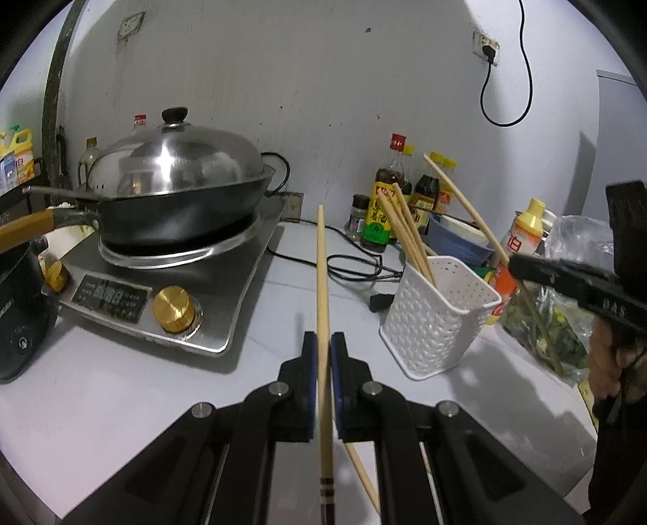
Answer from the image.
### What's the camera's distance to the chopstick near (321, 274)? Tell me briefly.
Roughly 160mm.

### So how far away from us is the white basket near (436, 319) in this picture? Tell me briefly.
231mm, roughly.

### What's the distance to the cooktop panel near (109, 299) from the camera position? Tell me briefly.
Its depth is about 207mm.

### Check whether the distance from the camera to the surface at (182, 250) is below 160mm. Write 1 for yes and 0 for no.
0

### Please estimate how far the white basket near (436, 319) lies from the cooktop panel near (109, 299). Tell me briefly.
The distance is about 362mm.

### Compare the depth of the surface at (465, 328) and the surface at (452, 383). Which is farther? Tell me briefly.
the surface at (452, 383)

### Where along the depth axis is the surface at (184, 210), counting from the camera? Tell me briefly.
Roughly 229mm.

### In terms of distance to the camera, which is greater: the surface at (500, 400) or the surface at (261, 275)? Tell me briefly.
The surface at (261, 275) is farther.

